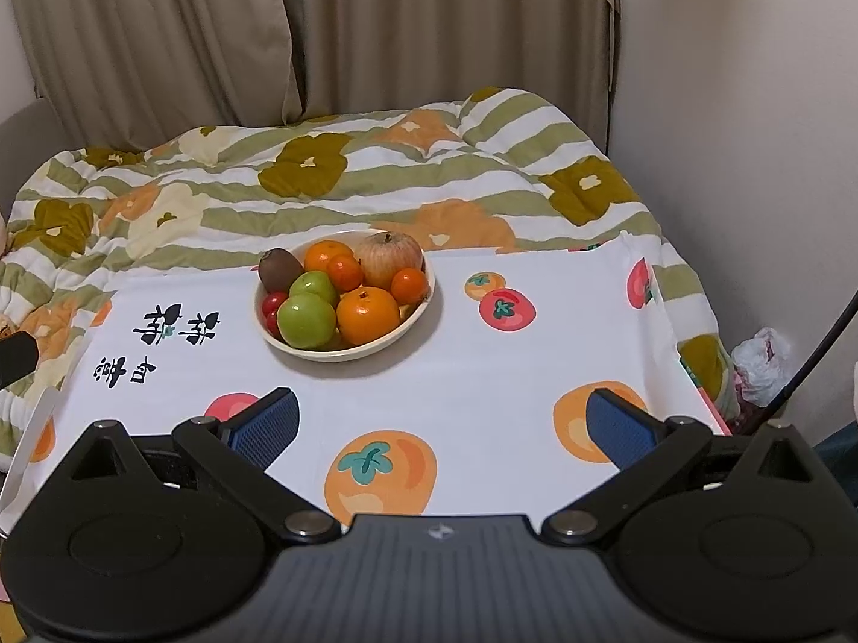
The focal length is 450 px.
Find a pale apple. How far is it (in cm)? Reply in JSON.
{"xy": [388, 259], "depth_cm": 45.0}
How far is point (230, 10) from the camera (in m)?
1.060
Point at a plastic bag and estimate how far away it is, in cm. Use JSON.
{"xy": [761, 364], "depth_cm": 68.3}
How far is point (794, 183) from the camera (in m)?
0.621
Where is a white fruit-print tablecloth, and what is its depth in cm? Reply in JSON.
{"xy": [492, 373], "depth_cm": 41.6}
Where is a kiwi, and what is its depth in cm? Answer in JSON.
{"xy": [280, 268], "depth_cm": 46.7}
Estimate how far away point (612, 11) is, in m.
1.142
